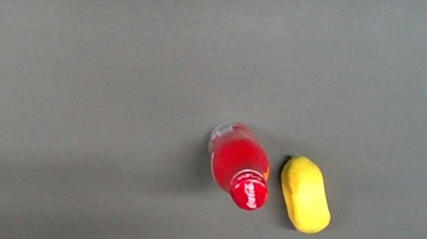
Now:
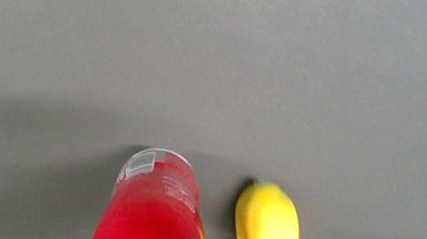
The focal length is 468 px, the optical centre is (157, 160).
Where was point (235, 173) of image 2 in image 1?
[278, 153]
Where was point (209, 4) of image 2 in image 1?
[250, 48]
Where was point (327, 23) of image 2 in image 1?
[327, 51]
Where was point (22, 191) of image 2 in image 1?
[141, 179]
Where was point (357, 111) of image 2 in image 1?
[354, 104]
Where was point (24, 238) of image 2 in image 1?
[144, 211]
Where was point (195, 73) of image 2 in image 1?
[246, 91]
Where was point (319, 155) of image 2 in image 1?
[333, 135]
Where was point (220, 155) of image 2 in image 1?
[267, 142]
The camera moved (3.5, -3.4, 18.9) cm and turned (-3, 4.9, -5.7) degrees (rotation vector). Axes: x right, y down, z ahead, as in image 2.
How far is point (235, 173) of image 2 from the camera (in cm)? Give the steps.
Match in image 1: (278, 153)
Lens distortion: small
Without the rotation = (278, 153) rotated by (3, -4.9, 5.7) degrees = (238, 139)
Disparity in y = 139 - 173 = -34 px
Pixels from centre = 139 - 160 = -21 px
Depth = (focal length × move down - pixels from centre × move ahead) / disparity = (468 × (-3.4) - (-21) × 18.9) / (-34) = (-1591.2 - (-396.9)) / (-34) = -1194.3 / (-34) = 35.1 cm
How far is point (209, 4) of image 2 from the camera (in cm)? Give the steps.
Match in image 1: (250, 48)
Lens distortion: small
Without the rotation = (250, 48) rotated by (3, -4.9, 5.7) degrees = (222, 31)
Disparity in y = 31 - 4 = 27 px
Pixels from centre = 31 - 160 = -129 px
Depth = (focal length × move down - pixels from centre × move ahead) / disparity = (468 × (-3.4) - (-129) × 18.9) / 27 = (-1591.2 - (-2438.1)) / 27 = 846.9 / 27 = 31.4 cm
